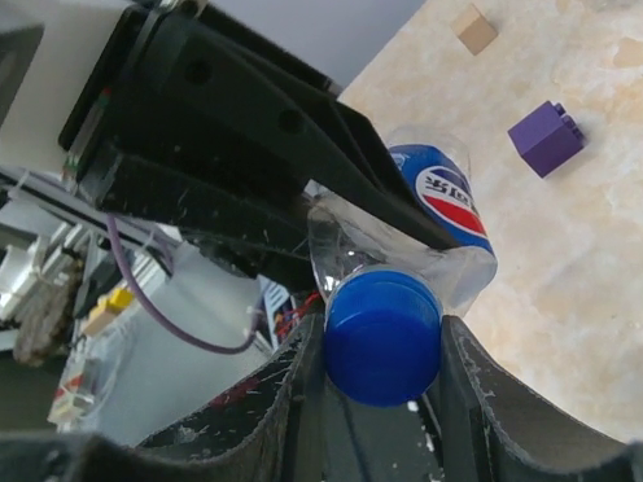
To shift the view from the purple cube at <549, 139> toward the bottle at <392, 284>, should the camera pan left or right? left
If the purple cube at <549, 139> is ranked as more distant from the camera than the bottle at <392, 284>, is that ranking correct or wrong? correct
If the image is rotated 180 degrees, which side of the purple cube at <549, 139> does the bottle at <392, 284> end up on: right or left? right
